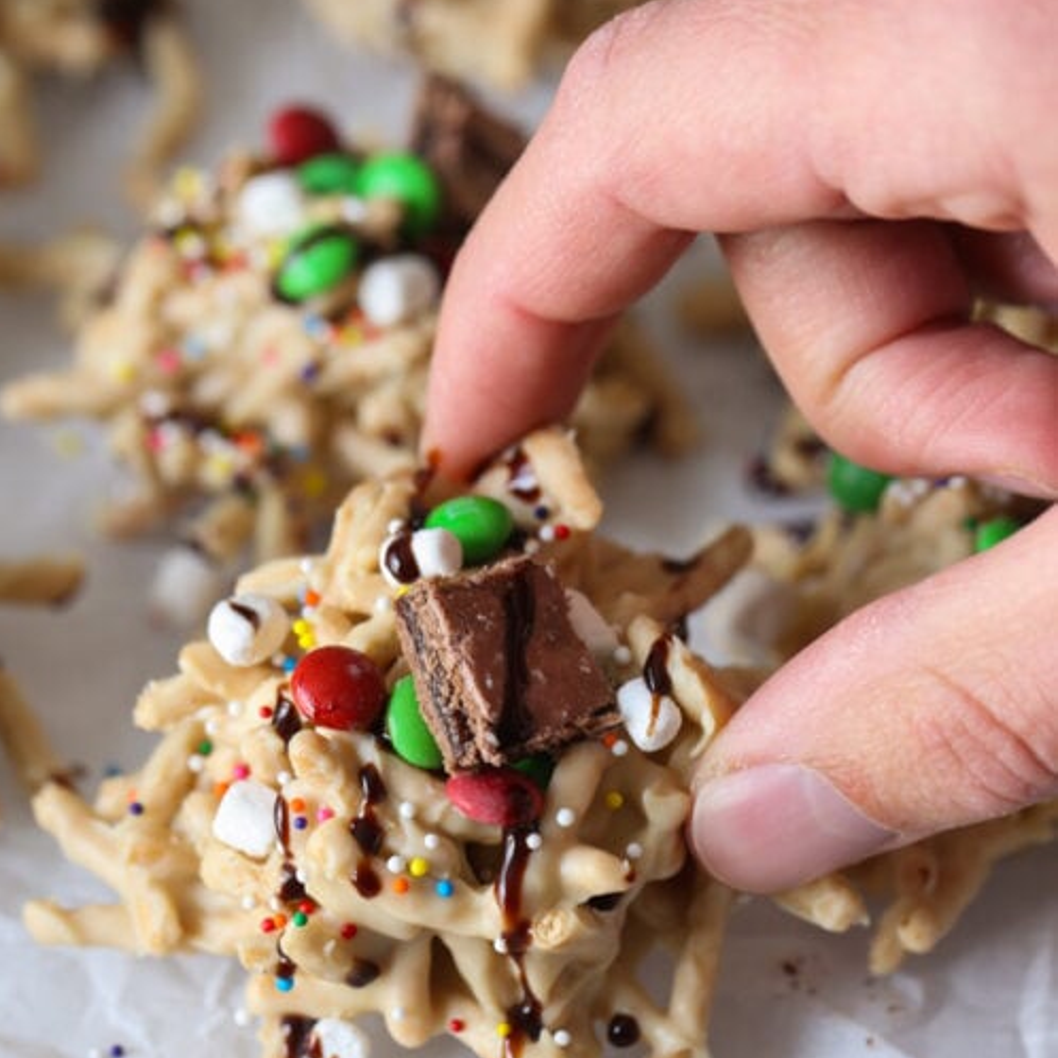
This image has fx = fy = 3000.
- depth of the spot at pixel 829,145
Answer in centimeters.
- 24.6cm
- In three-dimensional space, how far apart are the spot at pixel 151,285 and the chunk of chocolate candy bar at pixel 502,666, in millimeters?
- 100mm
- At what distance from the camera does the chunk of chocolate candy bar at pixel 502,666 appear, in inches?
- 10.1in
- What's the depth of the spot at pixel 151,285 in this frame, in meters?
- 0.338m
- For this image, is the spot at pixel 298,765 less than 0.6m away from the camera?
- yes
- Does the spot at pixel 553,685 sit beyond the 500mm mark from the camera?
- no
